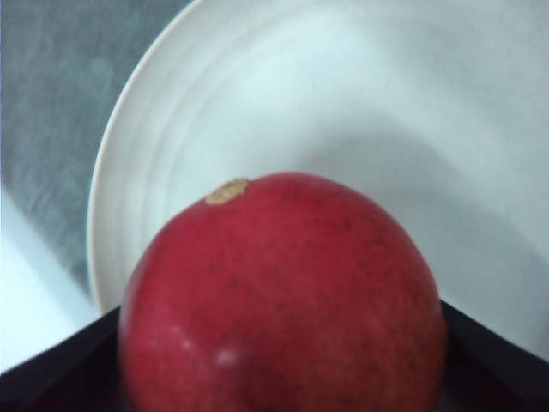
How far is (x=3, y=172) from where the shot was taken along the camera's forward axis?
0.631ft

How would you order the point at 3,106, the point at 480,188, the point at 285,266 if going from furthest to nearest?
the point at 3,106
the point at 480,188
the point at 285,266

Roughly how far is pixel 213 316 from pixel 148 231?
0.10m

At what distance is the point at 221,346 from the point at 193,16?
11.5 centimetres

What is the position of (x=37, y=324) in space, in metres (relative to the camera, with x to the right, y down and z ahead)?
(-0.122, 0.059, 0.194)

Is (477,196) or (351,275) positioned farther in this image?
(477,196)

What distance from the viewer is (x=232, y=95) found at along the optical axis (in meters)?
0.15

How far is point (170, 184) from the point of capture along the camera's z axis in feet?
0.50

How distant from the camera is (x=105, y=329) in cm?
8.7

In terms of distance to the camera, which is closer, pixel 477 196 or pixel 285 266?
pixel 285 266

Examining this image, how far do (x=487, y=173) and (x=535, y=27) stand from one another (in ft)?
0.17

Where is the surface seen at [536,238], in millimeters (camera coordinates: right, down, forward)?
(87, 11, 133)

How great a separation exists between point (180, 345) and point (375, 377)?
0.03 m

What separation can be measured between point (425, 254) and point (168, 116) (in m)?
0.11

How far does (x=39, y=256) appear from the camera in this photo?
0.624ft

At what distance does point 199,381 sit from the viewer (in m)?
0.06

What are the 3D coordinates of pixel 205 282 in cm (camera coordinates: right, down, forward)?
(-1.4, 1.4, 6.9)

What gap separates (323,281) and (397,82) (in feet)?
0.33

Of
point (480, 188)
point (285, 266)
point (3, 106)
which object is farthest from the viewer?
point (3, 106)

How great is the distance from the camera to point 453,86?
137 millimetres

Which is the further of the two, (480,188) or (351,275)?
(480,188)

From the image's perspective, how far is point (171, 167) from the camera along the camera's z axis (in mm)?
153

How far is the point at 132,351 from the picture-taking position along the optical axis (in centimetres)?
7.3
